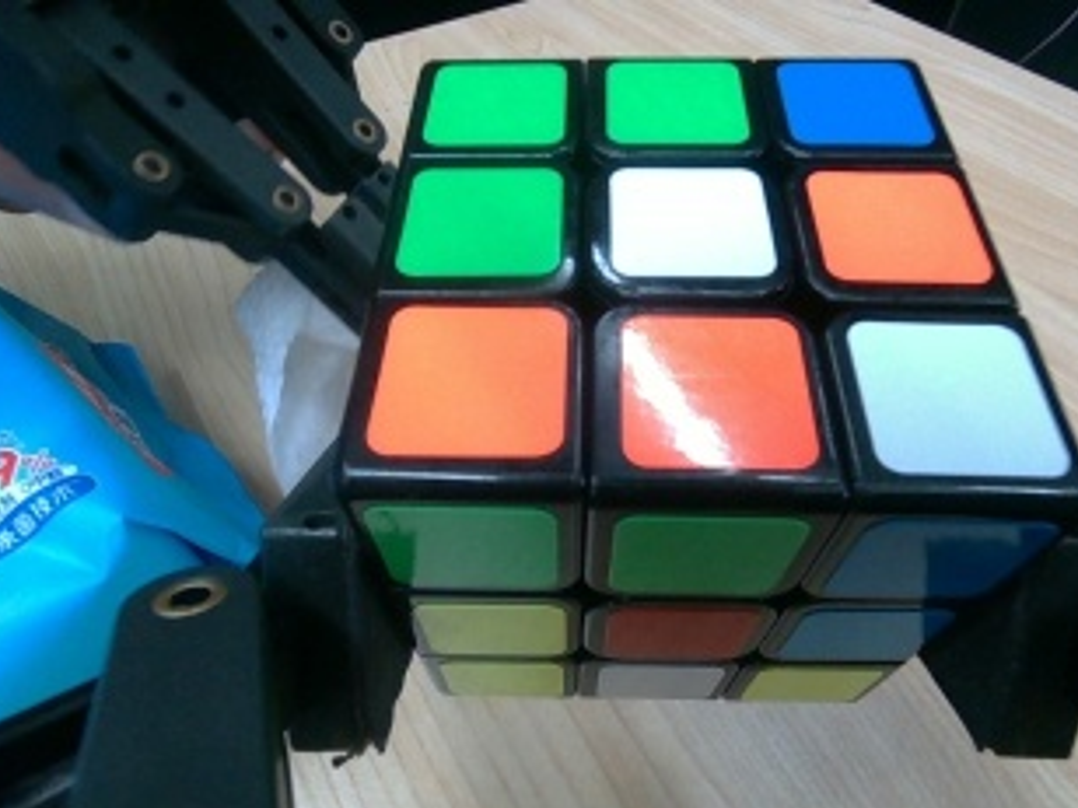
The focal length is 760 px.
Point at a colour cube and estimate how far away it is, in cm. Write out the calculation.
Position in the image: (708, 449)
Edge pixels: (358, 381), (1048, 381)
Size in pixels = 1048 − 358 = 690 px
Real size ≈ 4.8 cm
Distance from the camera = focal length × real size / size in pixels = 760 × 4.8 / 690 = 5.3 cm
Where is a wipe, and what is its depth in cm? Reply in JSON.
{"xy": [29, 494], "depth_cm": 13.2}
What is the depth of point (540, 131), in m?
0.07
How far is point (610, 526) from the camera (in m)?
0.05
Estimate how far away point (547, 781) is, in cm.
16.4
